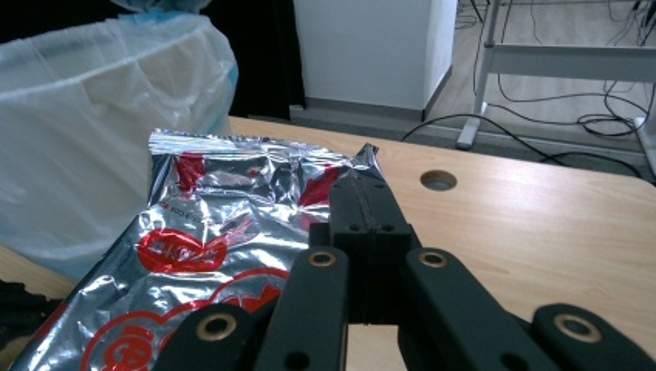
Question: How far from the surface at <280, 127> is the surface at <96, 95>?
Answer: About 45.9 centimetres

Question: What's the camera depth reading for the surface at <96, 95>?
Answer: About 20.1 centimetres

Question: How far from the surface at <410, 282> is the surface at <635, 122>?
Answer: About 222.5 centimetres

